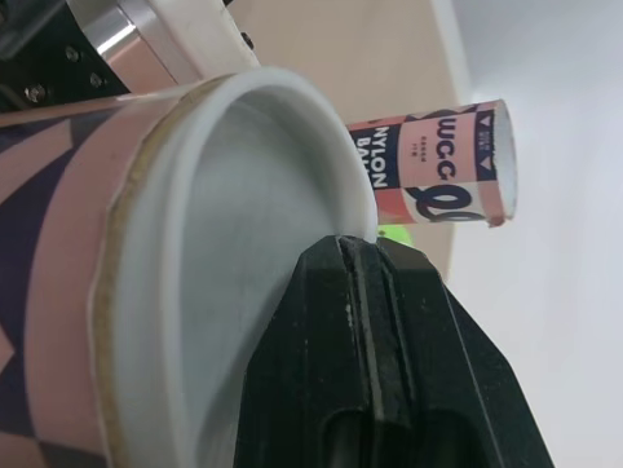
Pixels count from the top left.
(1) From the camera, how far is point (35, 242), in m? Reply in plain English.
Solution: 0.068m or so.
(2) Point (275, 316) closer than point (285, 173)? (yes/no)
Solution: yes
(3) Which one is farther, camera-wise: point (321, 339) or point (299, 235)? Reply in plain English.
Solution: Point (299, 235) is farther.
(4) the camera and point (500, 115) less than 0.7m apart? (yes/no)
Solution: yes
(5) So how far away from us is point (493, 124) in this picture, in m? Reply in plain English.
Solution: 0.263m from the camera.
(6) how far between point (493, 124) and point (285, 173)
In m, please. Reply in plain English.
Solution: 0.201m
